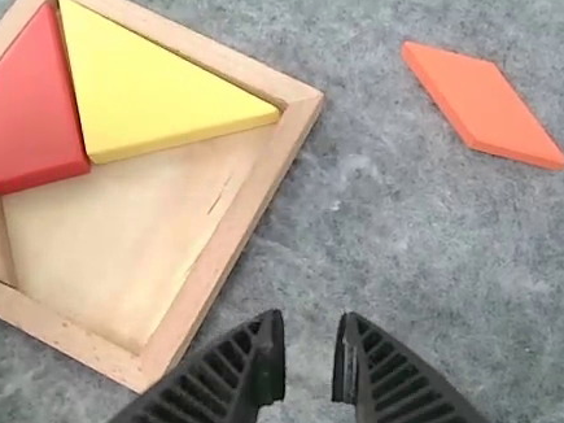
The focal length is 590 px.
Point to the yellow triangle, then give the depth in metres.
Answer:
[145, 88], 0.219 metres

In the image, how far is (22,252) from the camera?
0.682 ft

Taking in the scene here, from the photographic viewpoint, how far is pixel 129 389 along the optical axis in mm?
195

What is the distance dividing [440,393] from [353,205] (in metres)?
0.12

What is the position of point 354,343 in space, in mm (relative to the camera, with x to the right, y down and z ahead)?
(14, 26, 115)

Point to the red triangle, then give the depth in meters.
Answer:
(4, 132), 0.214 meters

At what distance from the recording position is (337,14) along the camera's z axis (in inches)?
9.49

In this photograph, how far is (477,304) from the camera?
200 mm

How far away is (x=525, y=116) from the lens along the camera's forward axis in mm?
218

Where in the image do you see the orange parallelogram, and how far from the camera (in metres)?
(484,109), 0.219 metres

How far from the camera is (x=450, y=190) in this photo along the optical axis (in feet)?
0.70

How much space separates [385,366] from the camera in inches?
4.22

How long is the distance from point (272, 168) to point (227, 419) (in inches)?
4.94

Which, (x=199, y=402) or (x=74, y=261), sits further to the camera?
(x=74, y=261)

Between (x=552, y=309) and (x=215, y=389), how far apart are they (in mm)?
141

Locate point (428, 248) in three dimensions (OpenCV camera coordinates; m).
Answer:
(0.052, 0.013, 0.207)

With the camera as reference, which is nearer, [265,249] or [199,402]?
[199,402]

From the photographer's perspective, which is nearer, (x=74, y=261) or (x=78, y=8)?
(x=74, y=261)

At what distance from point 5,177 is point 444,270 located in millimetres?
156

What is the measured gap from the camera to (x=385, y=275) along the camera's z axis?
0.20 meters
